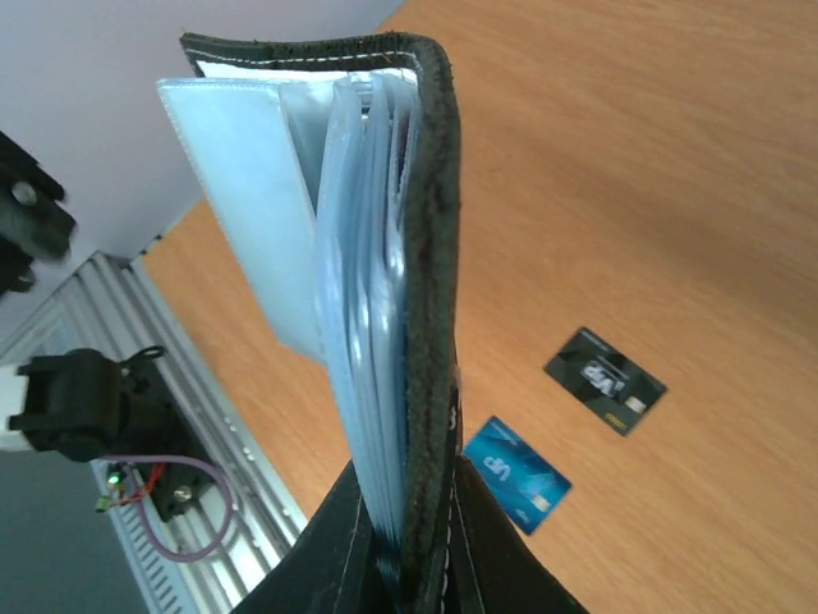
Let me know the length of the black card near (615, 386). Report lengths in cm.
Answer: 8.2 cm
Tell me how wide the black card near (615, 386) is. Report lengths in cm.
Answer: 5.1 cm
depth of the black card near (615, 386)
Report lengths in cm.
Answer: 40.9 cm
